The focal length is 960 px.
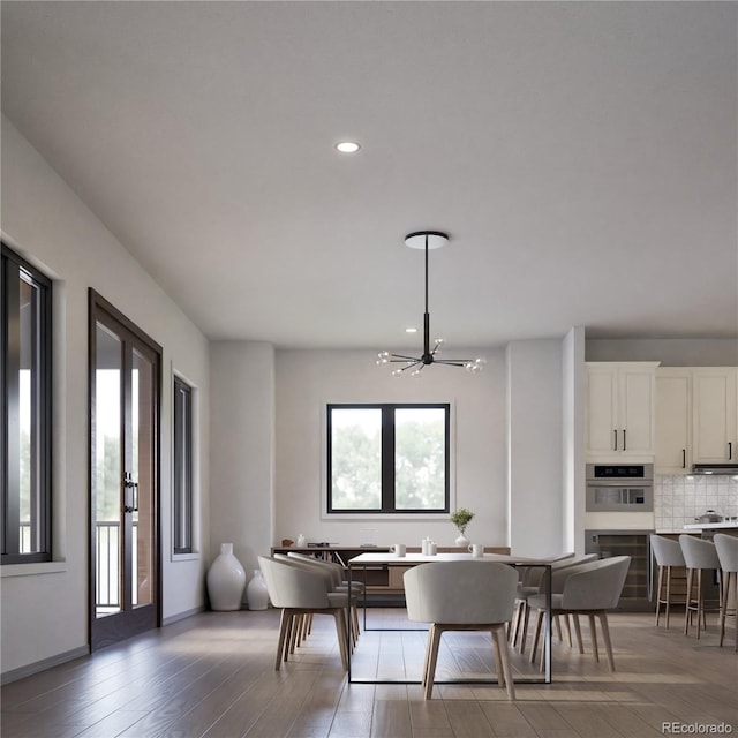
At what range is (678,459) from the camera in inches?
411

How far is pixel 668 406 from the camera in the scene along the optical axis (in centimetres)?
1051

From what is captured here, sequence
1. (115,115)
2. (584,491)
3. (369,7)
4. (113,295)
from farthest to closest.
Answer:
(584,491)
(113,295)
(115,115)
(369,7)

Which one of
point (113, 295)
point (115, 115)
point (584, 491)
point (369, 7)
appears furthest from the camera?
point (584, 491)

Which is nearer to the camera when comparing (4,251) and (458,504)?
(4,251)

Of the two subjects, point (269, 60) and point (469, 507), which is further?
point (469, 507)

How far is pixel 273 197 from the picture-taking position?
593 centimetres

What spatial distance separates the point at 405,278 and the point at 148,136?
135 inches

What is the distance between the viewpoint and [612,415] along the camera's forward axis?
1023 centimetres

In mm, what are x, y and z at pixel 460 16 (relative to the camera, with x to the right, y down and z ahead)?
(355, -1363, 3715)

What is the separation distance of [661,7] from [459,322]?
20.7 ft

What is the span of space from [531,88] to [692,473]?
7.09 m

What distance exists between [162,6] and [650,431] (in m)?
7.83

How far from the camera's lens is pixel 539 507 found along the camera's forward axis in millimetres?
10734

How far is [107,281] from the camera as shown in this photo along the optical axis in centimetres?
674

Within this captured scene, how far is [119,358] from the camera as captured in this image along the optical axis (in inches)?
288

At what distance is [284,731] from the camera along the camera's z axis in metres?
4.01

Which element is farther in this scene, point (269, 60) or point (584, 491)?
point (584, 491)

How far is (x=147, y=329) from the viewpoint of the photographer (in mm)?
7973

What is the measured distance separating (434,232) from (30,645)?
3.65 metres

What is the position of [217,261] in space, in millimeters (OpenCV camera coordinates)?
(-1184, -842, 7500)

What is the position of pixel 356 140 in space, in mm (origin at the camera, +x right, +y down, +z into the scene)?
(-63, -1186, 4977)

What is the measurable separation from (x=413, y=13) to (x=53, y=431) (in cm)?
340
